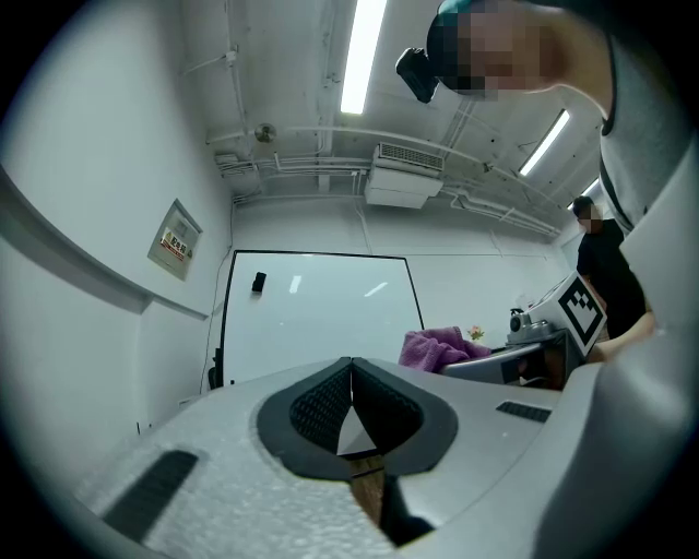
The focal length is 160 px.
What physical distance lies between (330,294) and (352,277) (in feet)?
0.606

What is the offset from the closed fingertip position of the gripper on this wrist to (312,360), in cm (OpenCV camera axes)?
(-18.2, 37.8, 68.4)

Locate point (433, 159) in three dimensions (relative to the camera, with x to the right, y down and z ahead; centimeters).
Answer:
(103.4, -141.2, 161.0)

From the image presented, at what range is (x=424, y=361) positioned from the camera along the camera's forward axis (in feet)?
0.464

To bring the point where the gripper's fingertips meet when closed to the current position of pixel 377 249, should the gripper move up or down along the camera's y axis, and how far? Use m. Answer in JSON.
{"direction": "up", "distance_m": 0.405}

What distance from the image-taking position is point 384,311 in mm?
1018

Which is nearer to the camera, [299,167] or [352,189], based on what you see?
[299,167]

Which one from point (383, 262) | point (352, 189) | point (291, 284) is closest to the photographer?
point (291, 284)

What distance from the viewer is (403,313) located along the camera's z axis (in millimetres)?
1046

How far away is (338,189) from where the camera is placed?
88.10 inches

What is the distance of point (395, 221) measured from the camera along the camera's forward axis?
2.264 meters

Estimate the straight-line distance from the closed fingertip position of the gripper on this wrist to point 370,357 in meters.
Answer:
0.875

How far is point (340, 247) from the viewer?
1978 mm

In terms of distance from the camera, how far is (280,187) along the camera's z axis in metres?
2.072

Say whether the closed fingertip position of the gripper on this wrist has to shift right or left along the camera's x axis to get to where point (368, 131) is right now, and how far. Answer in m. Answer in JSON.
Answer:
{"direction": "right", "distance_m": 0.211}

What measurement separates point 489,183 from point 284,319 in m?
3.996

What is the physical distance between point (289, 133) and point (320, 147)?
39.0 centimetres

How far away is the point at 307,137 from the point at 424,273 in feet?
7.150

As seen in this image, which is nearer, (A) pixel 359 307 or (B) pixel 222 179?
(A) pixel 359 307

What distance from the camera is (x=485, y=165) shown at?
4.935ft

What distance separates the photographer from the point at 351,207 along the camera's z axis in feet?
7.275

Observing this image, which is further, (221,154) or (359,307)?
(221,154)

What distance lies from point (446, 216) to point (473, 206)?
481 mm

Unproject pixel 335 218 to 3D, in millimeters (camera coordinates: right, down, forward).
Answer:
(-144, -776, 2120)

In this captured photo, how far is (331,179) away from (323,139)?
0.632m

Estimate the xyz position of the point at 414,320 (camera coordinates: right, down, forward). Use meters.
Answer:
(0.454, 0.289, 1.047)

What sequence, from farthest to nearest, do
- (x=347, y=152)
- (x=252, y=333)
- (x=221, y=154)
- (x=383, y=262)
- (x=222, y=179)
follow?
(x=347, y=152), (x=222, y=179), (x=221, y=154), (x=383, y=262), (x=252, y=333)
